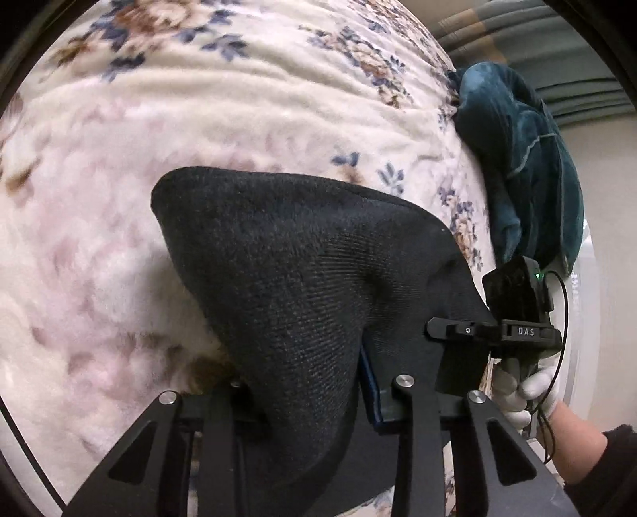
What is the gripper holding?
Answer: A piece of black fabric.
Along the viewing direction, how far away is point (413, 170) (inches)? Answer in JSON.
Answer: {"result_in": 12.0}
depth of the floral blanket located at (199, 119)
I need it in inches. Answer in JSON.
Answer: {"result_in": 5.0}
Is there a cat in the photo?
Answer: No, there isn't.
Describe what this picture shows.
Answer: A gripper holds a piece of black fabric over a cream floral blanket, while a gloved hand holding another device marked DAS is at the right.
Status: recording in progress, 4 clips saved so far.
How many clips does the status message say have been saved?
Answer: 4 clips.
Please tell me the depth of point (197, 277) as seen from the camera. I need it in inches. Answer in JSON.
Answer: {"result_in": 3.0}
